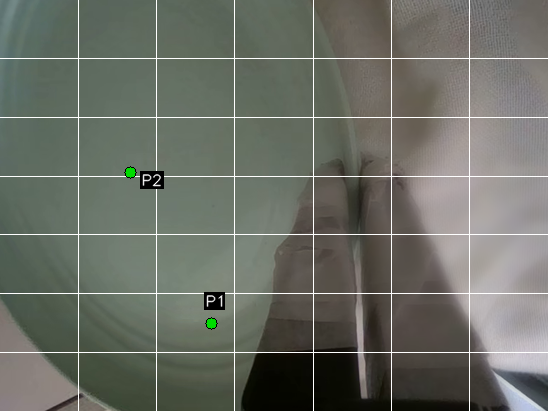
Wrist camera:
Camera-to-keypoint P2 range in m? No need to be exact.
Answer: 0.21 m
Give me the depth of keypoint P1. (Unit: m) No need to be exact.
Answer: 0.21 m
